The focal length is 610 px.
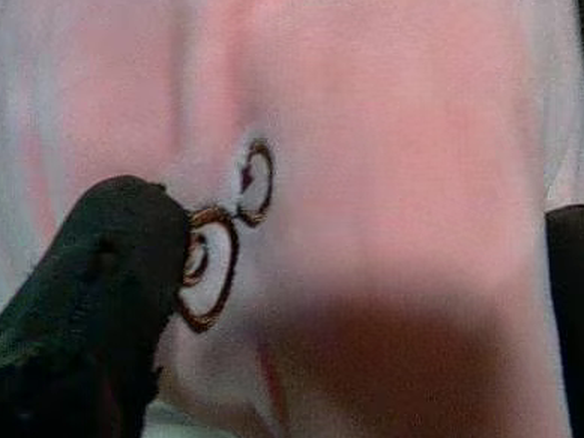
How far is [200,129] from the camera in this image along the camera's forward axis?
9.6 cm

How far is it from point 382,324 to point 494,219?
0.72 inches

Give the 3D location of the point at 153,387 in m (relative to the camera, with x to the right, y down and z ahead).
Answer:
(-0.016, 0.020, 0.074)

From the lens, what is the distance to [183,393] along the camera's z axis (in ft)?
0.342

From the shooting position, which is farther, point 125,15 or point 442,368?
point 125,15

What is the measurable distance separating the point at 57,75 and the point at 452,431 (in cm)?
10.2

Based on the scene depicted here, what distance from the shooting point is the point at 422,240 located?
0.069 m

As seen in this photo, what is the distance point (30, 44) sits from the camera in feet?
0.452

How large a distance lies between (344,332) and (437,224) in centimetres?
1.7

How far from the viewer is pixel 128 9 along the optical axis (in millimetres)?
111

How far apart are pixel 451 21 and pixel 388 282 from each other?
3.4 cm

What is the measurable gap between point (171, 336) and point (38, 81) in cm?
6.8

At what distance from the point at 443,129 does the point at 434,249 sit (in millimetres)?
14

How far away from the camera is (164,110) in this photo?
0.104 metres

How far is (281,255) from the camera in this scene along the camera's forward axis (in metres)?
0.081

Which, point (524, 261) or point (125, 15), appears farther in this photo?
point (125, 15)

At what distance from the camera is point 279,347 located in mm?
84

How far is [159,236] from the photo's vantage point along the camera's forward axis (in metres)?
0.084

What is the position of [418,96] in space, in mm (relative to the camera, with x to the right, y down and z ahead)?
(15, -15, 72)

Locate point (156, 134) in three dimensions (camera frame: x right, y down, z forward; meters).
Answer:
(-0.023, -0.015, 0.105)

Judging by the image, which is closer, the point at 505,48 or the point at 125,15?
the point at 505,48
